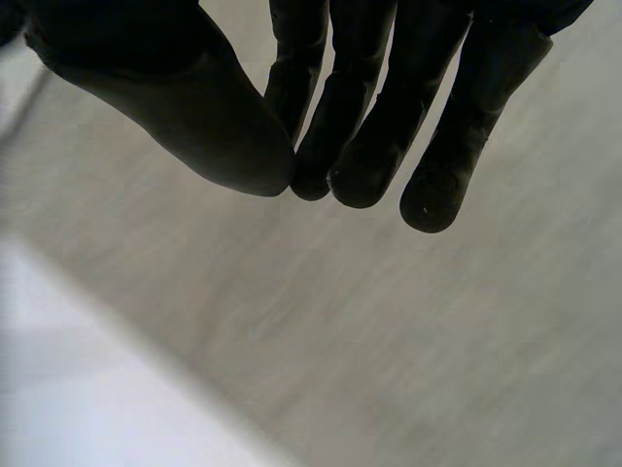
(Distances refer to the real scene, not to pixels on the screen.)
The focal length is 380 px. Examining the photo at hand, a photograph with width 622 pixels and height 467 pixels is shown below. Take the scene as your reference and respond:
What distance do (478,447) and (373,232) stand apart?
337 mm

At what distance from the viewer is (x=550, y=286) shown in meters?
0.532

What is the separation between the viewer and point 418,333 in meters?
0.567

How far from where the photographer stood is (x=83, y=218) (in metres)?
0.740

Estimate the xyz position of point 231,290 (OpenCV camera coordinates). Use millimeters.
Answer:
(-128, 101, 648)

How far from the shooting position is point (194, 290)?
66.4 centimetres

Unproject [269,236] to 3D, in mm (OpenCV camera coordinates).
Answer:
(-63, 11, 641)

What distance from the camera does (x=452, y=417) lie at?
1.784ft

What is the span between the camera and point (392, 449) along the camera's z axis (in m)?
0.558

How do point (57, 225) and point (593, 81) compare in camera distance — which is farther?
point (57, 225)

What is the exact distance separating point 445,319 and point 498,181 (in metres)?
0.218

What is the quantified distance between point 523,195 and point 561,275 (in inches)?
4.88

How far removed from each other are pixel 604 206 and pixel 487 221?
0.154 m

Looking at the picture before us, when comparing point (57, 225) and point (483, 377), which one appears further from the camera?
point (57, 225)

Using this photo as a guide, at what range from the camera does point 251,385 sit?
62.1 cm

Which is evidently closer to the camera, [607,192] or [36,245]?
[607,192]

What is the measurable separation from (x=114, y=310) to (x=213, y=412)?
0.270 metres

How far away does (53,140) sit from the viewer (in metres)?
0.781

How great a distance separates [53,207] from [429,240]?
0.718 meters

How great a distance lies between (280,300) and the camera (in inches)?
24.59

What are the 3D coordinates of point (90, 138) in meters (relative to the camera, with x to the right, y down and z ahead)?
(-0.432, -0.183, 0.757)
